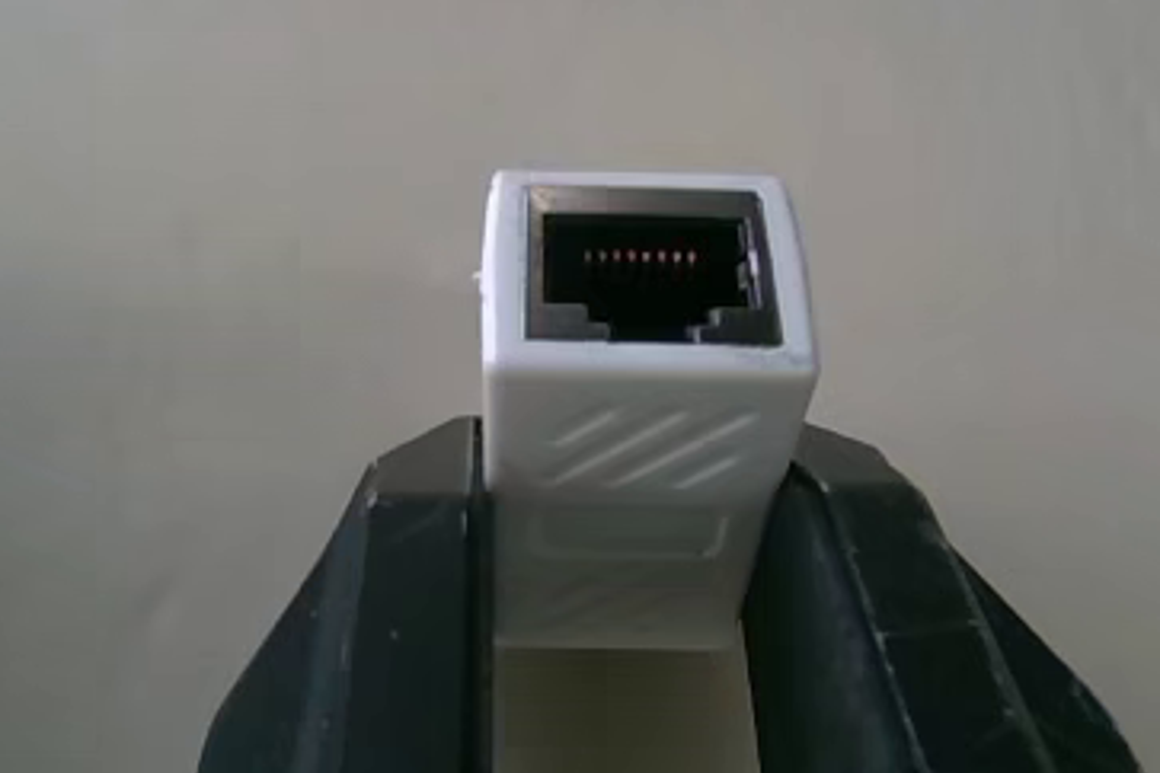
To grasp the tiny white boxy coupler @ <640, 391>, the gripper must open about 2.0 centimetres.
